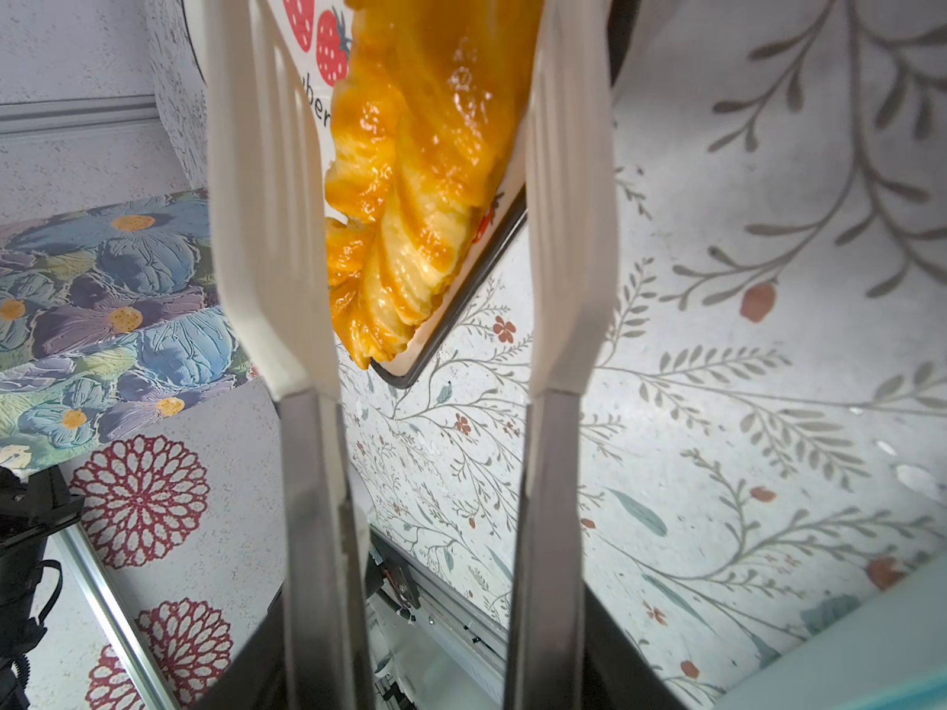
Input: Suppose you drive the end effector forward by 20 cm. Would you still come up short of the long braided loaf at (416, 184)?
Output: No
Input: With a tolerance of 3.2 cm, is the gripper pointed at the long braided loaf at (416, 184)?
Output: No
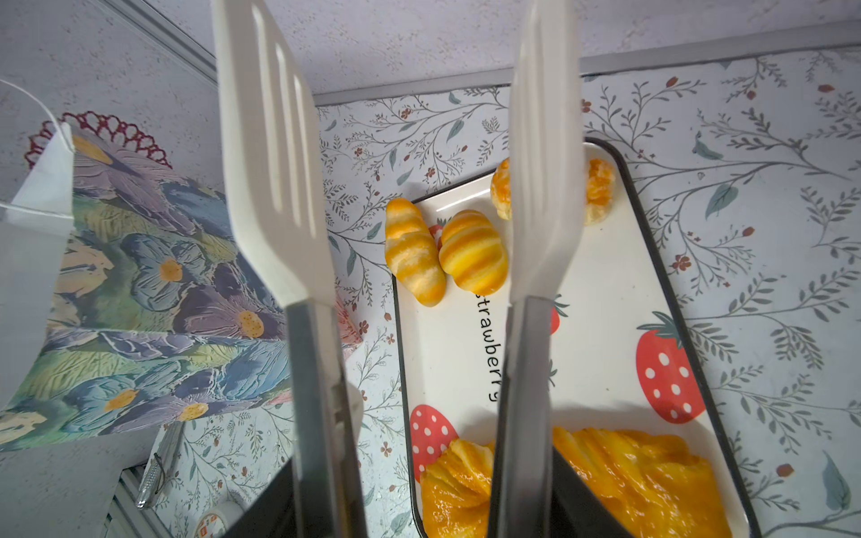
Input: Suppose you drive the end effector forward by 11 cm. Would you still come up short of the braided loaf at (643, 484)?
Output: No
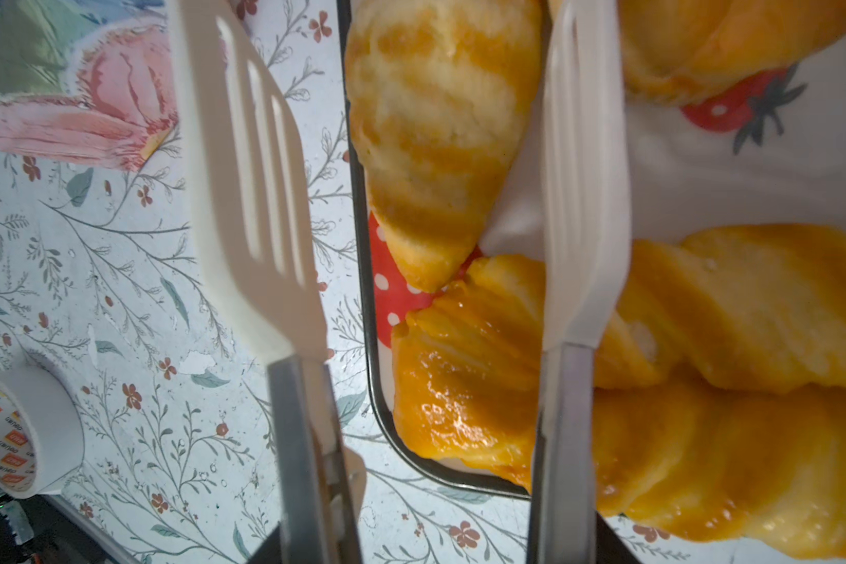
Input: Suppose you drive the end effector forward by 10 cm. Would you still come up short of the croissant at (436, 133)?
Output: No
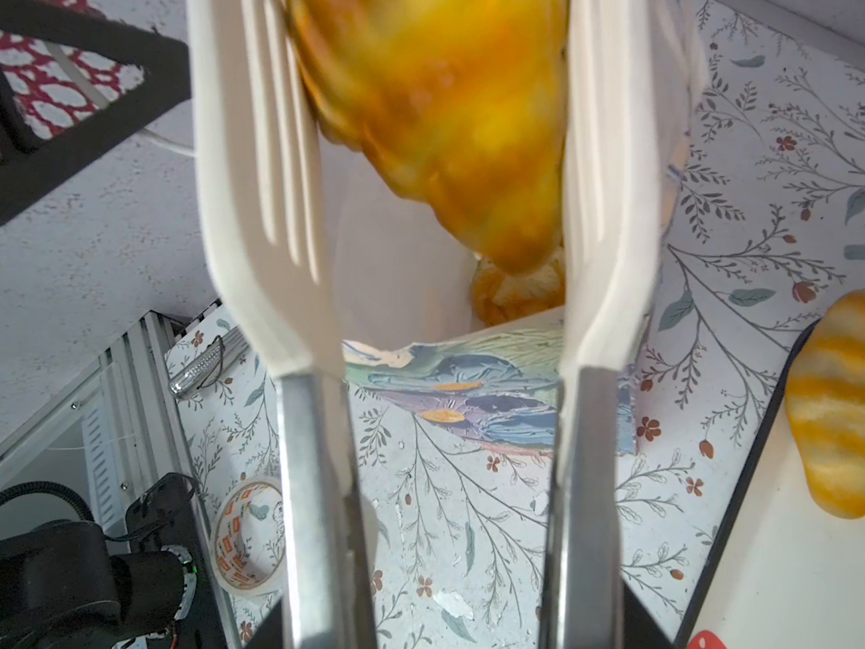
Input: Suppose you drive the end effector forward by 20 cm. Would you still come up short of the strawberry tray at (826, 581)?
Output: No
